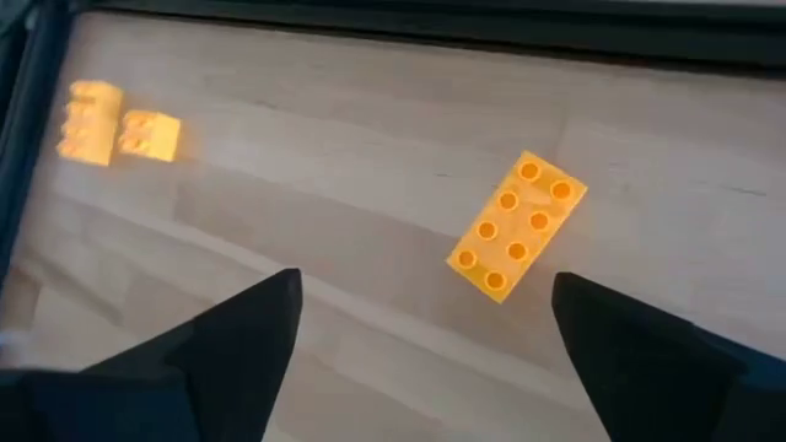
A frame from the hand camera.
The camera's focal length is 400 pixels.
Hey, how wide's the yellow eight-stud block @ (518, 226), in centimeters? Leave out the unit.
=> 3.2
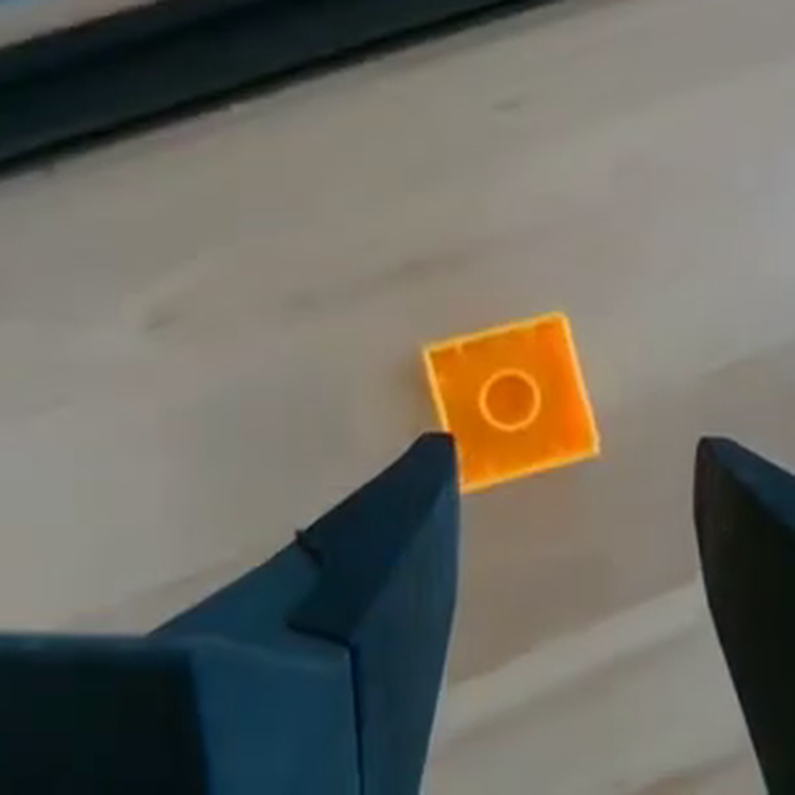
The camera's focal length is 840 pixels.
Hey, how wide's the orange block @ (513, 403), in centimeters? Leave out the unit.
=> 3.5
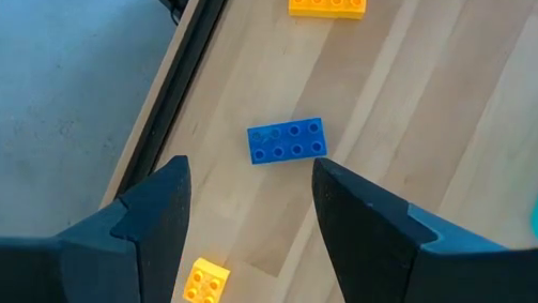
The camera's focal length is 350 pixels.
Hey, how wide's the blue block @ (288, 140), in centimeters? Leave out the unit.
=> 3.2
